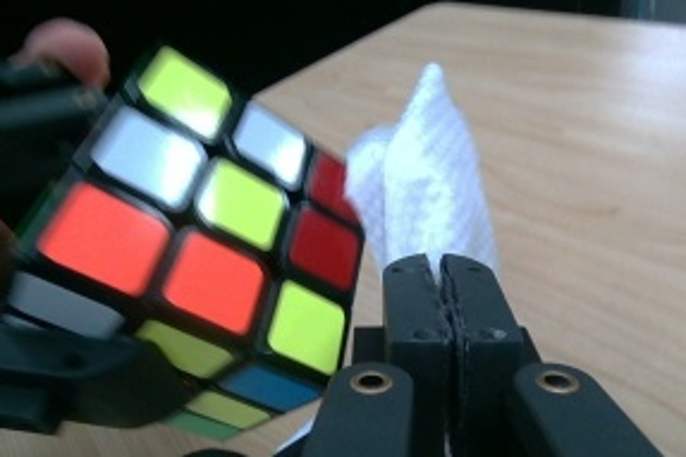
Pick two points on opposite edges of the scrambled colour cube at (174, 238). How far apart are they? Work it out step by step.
Physical size: about 7.2 cm
Edge pixels: (68, 170), (344, 346)
Apparent size = sqrt((344 - 68)^2 + (346 - 170)^2) = 327 px
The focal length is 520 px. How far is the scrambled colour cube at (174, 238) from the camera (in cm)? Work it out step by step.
Distance from the camera = focal length * physical size / apparent size = 520 * 7.2 / 327 = 11.4 cm
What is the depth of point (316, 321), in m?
0.130
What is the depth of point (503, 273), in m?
0.267
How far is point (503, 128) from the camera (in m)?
0.374
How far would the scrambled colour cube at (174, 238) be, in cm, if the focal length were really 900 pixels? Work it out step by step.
Distance from the camera = focal length * physical size / apparent size = 900 * 7.2 / 327 = 19.8 cm
